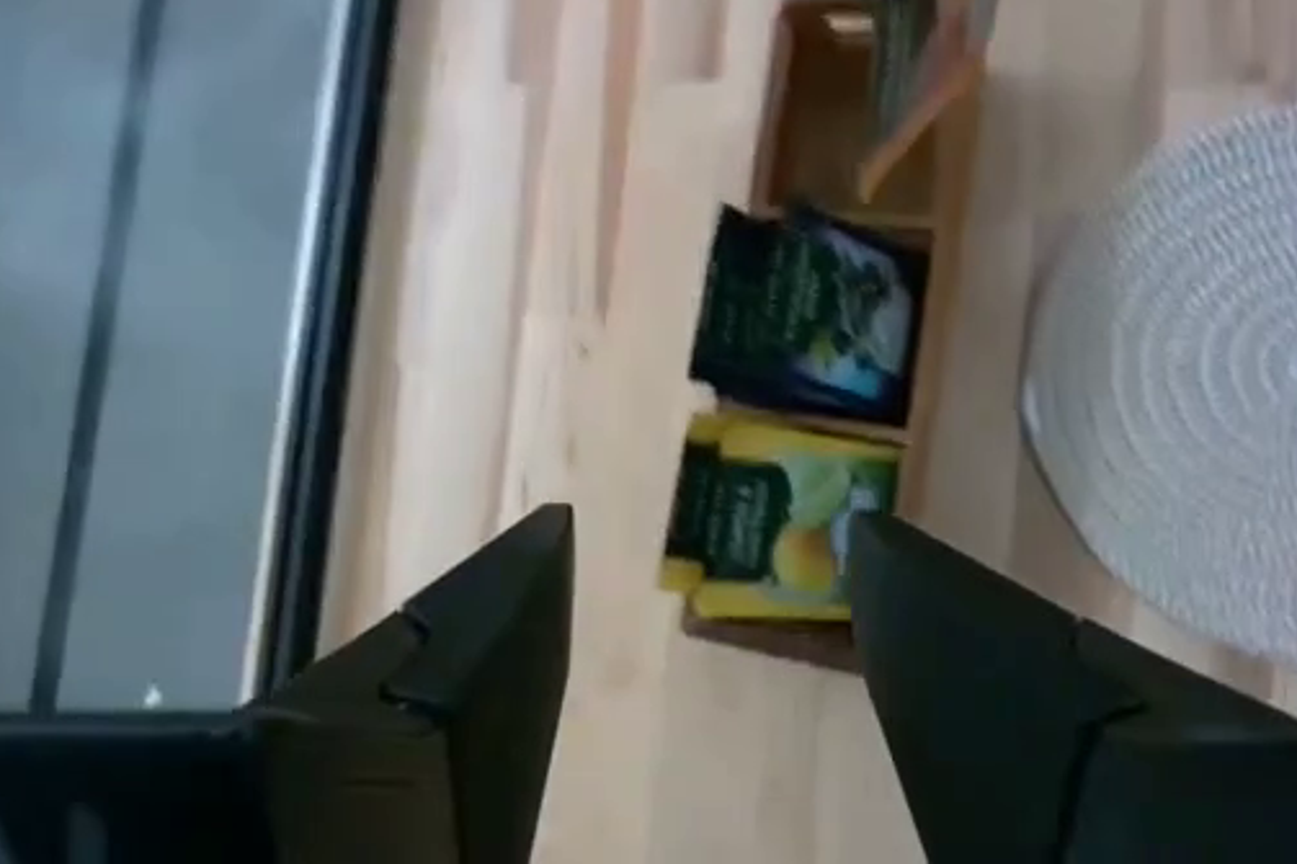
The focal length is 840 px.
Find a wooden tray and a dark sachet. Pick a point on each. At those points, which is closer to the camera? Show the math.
Wooden tray: at (818, 94), depth ≈ 35.4 cm
Dark sachet: at (813, 297), depth ≈ 29.6 cm
Compare the depths: 29.6 < 35.4
Closer to the camera: dark sachet
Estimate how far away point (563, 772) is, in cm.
37.1
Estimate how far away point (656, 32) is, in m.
0.40
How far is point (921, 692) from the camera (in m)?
0.09
